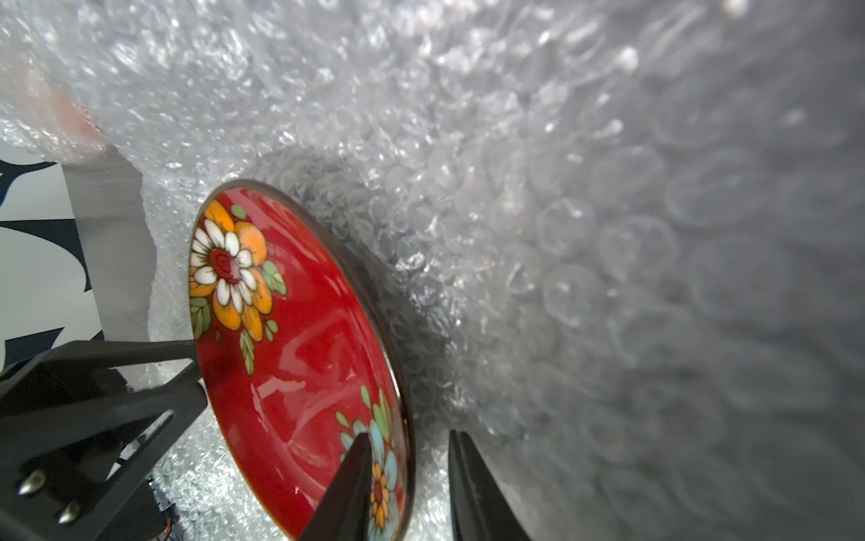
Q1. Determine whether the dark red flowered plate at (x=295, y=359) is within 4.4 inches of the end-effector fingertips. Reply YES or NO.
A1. YES

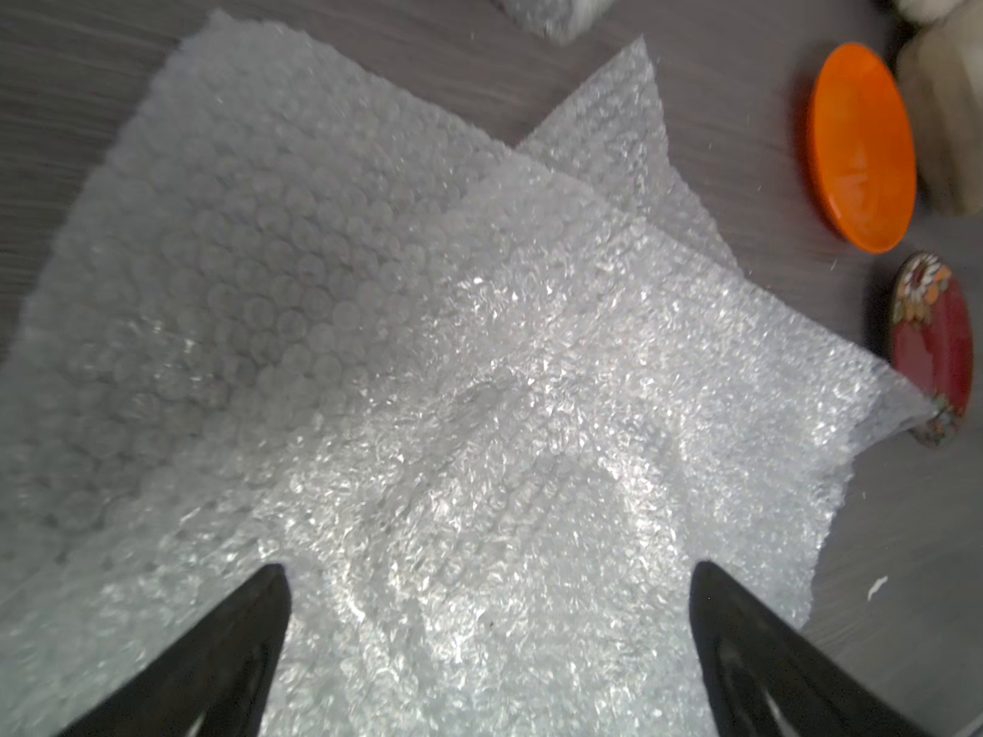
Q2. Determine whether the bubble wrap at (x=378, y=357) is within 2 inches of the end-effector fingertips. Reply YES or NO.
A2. NO

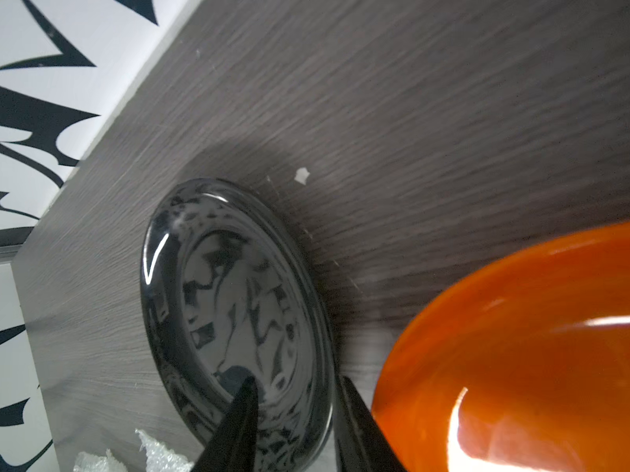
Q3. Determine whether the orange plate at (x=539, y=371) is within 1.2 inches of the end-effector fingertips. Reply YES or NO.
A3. NO

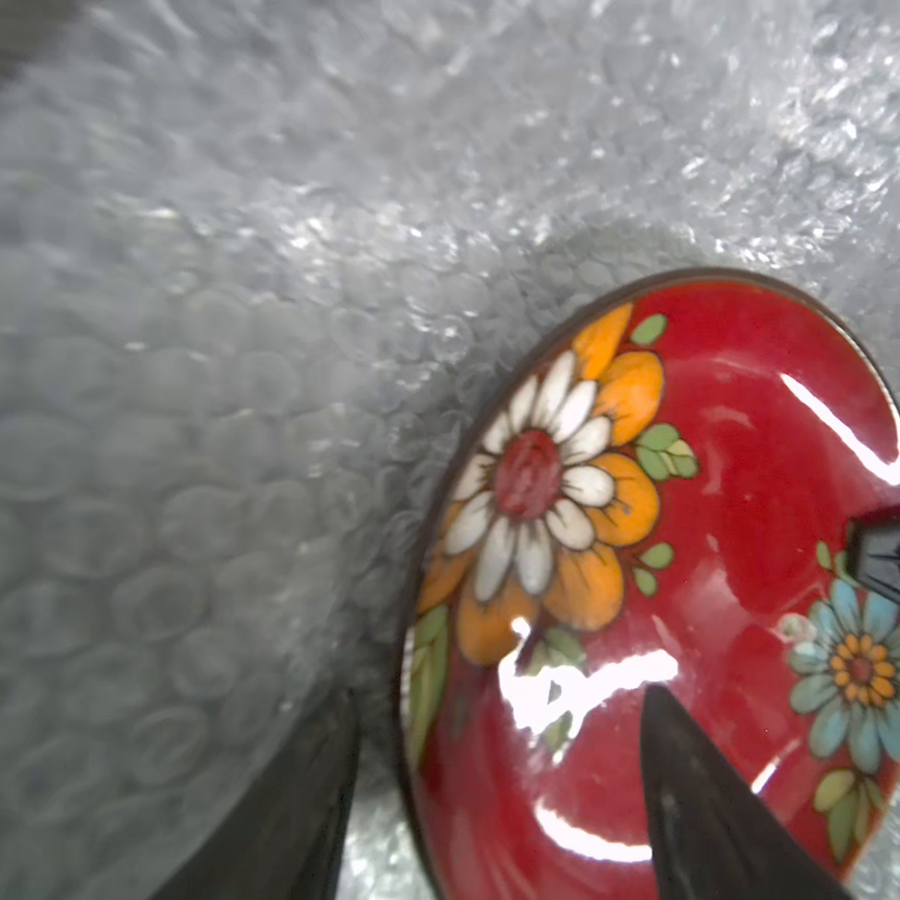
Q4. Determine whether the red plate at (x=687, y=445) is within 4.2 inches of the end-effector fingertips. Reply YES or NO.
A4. YES

